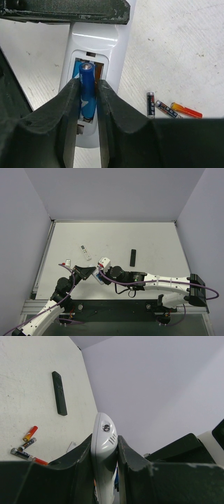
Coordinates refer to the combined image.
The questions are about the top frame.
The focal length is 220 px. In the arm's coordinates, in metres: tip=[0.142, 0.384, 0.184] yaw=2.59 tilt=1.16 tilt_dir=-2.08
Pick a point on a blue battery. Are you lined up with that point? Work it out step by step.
Blue battery: pixel (88, 85)
Spot straight below the gripper: (87, 84)
Error right in the image ~ 0.001 m
Error up in the image ~ -0.002 m
Image right, in the arm's axes = (cos(yaw), sin(yaw)) = (cos(2.59), sin(2.59)) = (-0.852, 0.524)
Image up, in the arm's axes = (-sin(yaw), cos(yaw)) = (-0.524, -0.852)
Move = error right * image right + error up * image up = 0.001 * (-0.852, 0.524) + (-0.002) * (-0.524, -0.852) = (0.000, 0.002) m
New position = tip + move = (0.142, 0.384) + (0.000, 0.002) = (0.142, 0.386) m
Length of the move = sqrt(0.000**2 + 0.002**2) = 0.002 m
Lined up (within 0.02 m)? 0.002 < 0.02, so yes
